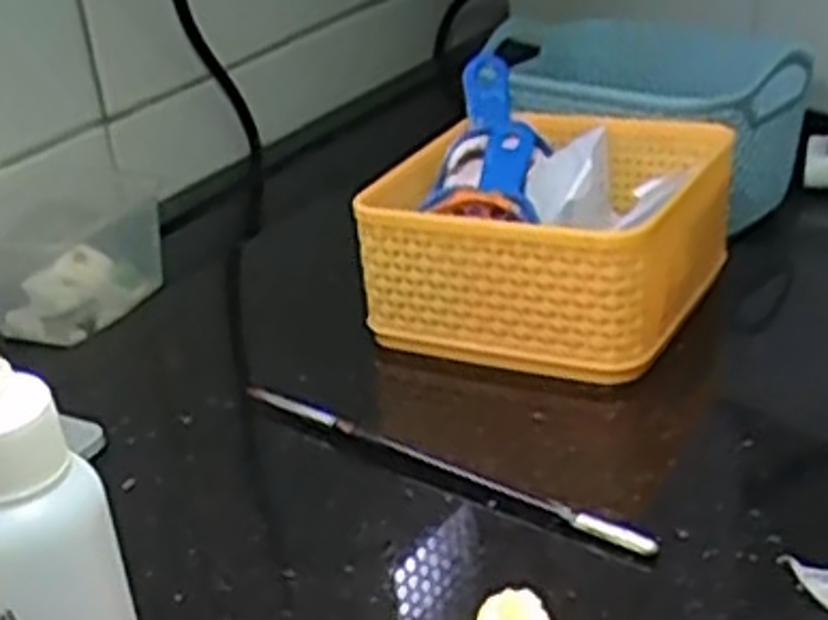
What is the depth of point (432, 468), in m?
0.44
